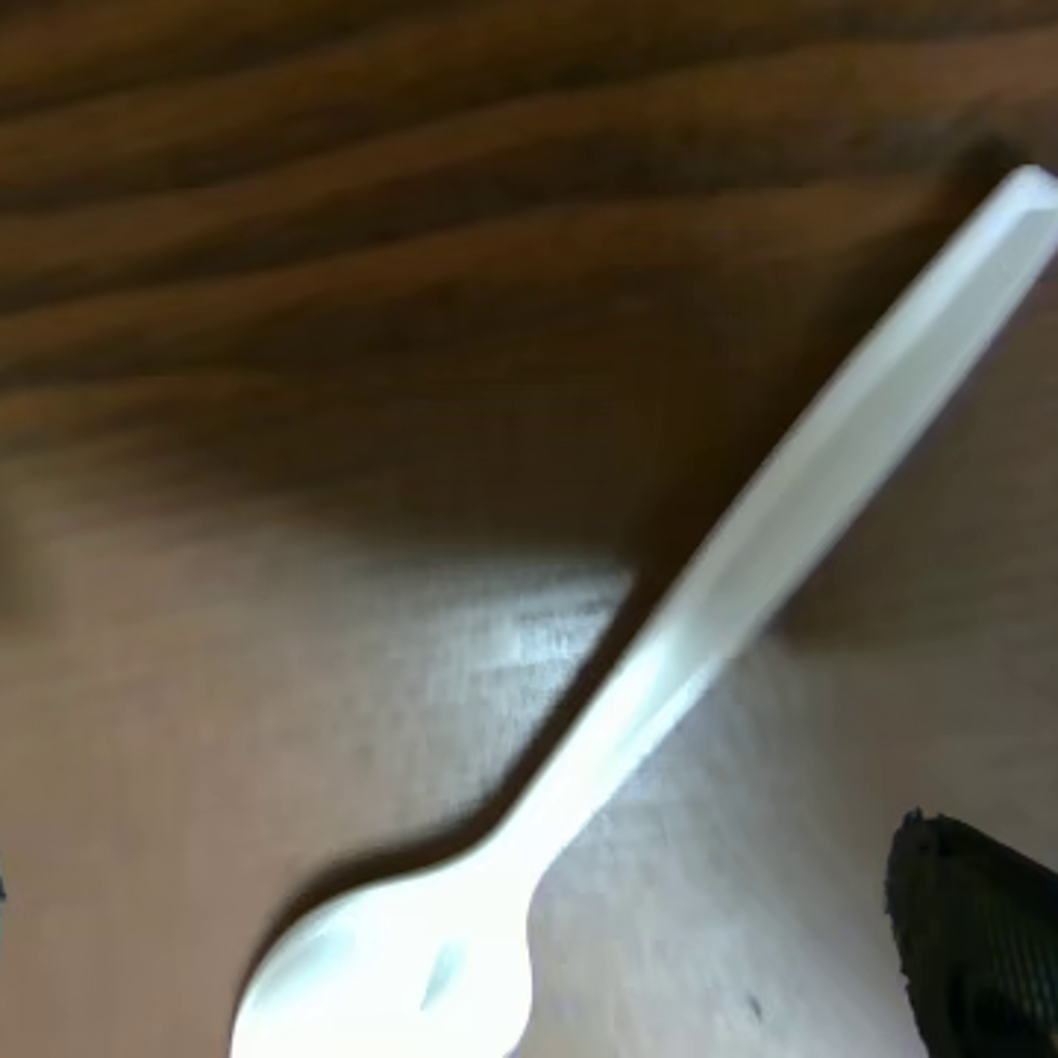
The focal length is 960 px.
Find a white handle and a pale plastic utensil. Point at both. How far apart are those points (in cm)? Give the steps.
White handle: at (853, 436), depth ≈ 11.1 cm
Pale plastic utensil: at (389, 980), depth ≈ 14.0 cm
Difference in the image plane ≈ 9.5 cm
Depth difference = 14.0 - 11.1 = 2.9 cm
Straight-line distance = sqrt(difference in the image plane^2 + depth difference^2) = sqrt(9.5^2 + 2.9^2) = 9.9 cm
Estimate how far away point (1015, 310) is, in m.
0.11
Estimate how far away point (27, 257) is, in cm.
10.6
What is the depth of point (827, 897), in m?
0.14
